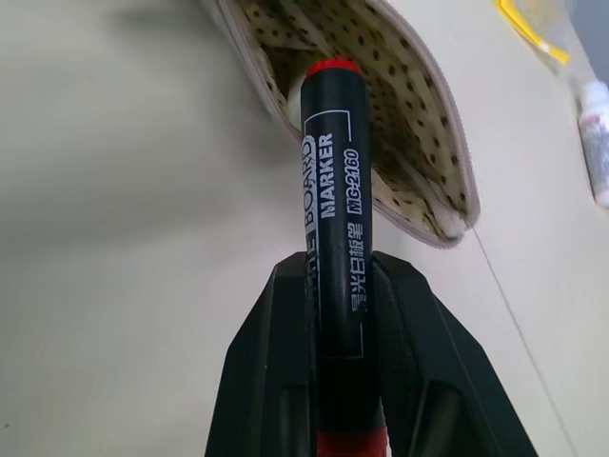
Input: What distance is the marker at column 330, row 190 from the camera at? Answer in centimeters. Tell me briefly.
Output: The depth of the marker at column 330, row 190 is 9.0 centimeters.
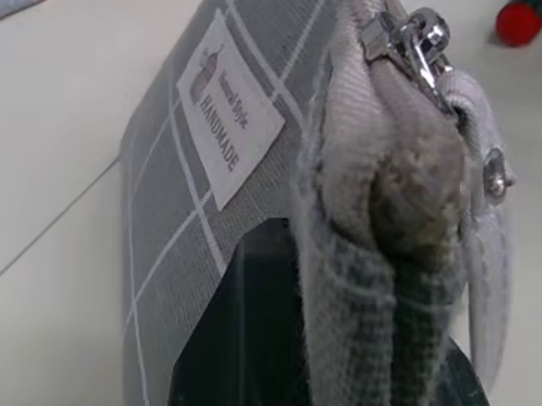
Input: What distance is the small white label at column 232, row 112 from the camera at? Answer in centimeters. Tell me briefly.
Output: The depth of the small white label at column 232, row 112 is 14.4 centimeters.
